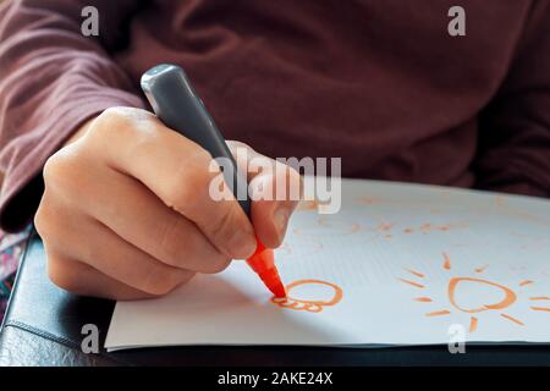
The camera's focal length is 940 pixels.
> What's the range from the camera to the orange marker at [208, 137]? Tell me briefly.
The depth at the orange marker at [208, 137] is 436 millimeters.
